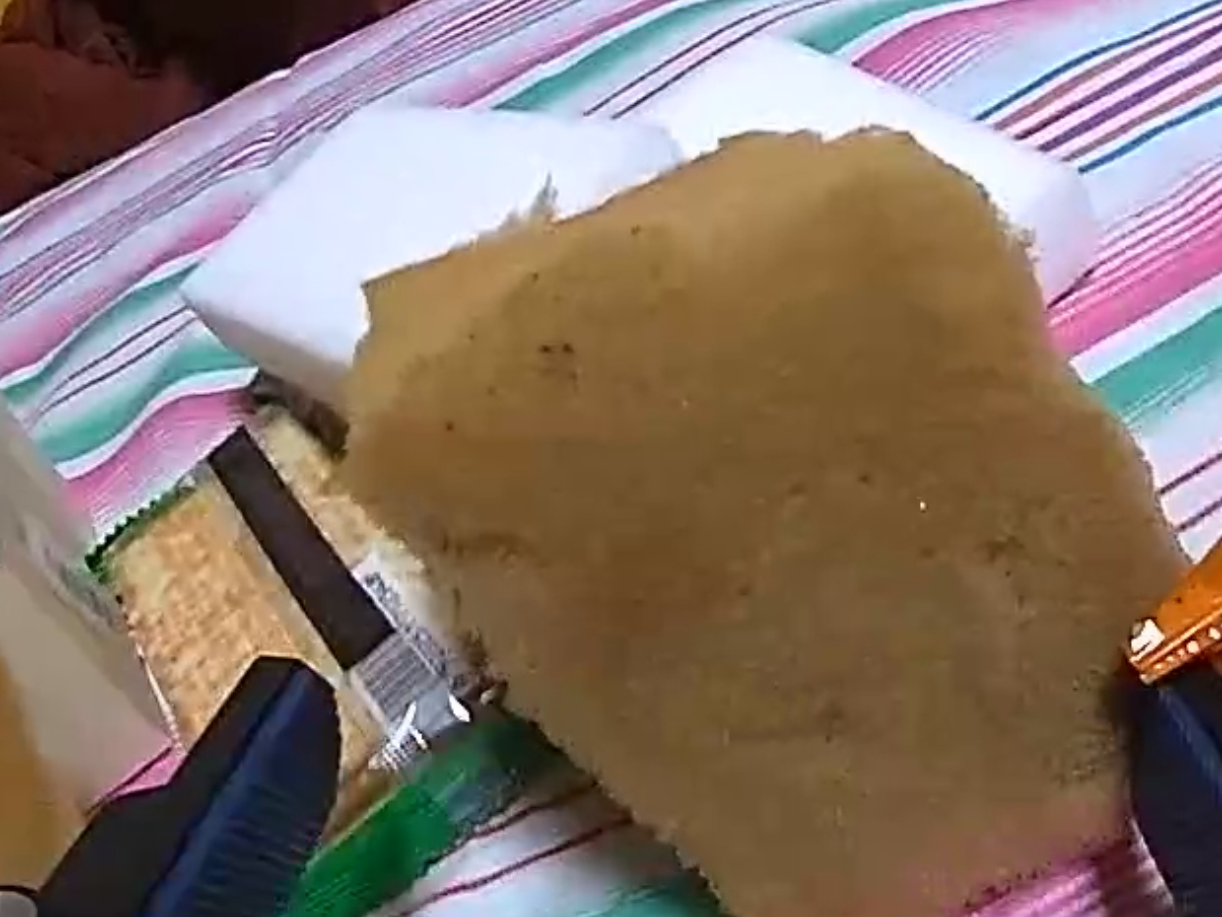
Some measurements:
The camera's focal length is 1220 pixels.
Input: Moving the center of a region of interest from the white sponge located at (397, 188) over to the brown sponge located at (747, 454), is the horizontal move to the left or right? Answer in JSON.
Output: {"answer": "right"}
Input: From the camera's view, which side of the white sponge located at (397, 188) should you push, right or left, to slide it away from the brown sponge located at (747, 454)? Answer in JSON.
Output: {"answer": "right"}
